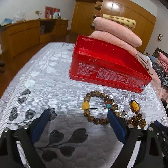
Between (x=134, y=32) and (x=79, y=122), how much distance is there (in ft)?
11.889

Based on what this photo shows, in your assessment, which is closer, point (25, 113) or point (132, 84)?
point (25, 113)

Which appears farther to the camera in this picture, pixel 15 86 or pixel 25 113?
pixel 15 86

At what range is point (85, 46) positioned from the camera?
335 millimetres

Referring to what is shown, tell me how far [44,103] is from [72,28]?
4128 mm

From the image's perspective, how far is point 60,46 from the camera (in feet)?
1.057

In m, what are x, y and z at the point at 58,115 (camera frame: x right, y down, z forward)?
(-0.040, 0.050, 0.117)

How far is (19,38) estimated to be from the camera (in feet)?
2.783

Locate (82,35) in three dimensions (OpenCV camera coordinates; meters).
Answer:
(-0.005, -0.211, 0.301)

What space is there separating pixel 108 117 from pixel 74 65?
0.386 ft

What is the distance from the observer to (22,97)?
11.7 cm

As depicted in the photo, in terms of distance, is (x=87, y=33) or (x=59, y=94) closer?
(x=59, y=94)

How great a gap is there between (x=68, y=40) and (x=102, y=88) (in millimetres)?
2250

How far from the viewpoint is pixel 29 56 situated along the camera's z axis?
3.452 feet

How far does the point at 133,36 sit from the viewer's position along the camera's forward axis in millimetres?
691

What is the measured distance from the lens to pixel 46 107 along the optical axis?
120 mm

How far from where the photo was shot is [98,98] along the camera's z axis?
163 mm
